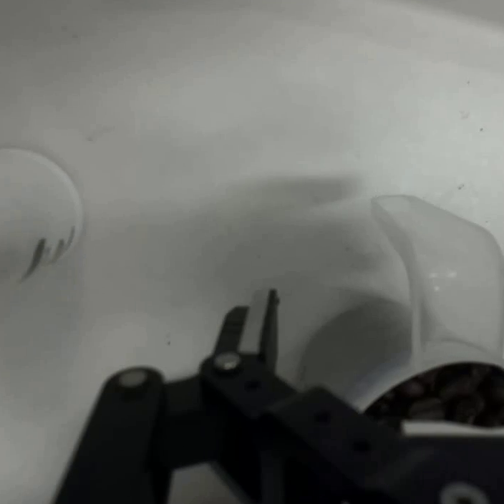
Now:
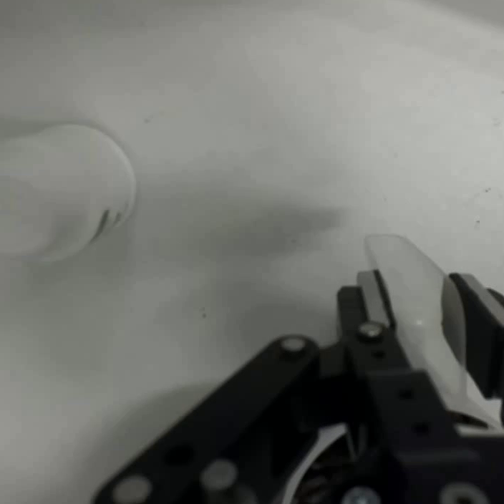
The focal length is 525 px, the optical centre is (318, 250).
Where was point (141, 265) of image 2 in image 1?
[95, 294]
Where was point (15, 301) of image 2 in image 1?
out of view
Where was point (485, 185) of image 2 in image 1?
[457, 181]
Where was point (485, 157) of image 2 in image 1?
[455, 152]
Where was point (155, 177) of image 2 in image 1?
[103, 199]
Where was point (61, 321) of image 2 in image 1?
[14, 359]
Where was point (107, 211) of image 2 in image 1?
[43, 241]
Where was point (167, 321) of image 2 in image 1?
[129, 351]
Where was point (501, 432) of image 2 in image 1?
on the gripper
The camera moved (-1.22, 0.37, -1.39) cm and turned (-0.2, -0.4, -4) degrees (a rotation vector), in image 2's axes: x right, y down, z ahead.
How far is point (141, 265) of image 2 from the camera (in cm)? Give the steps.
Same point in image 1: (95, 294)
Lens distortion: small
With the camera's turn undone = (95, 294) rotated by (0.2, 0.4, 4) degrees = (97, 277)
Disparity in x = 97 - 141 = -44 px
Pixels from centre = 97 - 318 = -221 px
Depth = (focal length * move right - pixels from centre * move ahead) / disparity = (525 * (-1.22) - (-221) * (-1.39)) / (-44) = (-640.5 - 307.19) / (-44) = -947.69 / (-44) = 21.5 cm
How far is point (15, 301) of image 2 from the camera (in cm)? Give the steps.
Same point in image 1: out of view, so can't triangulate
Depth by eye: about 21.3 cm
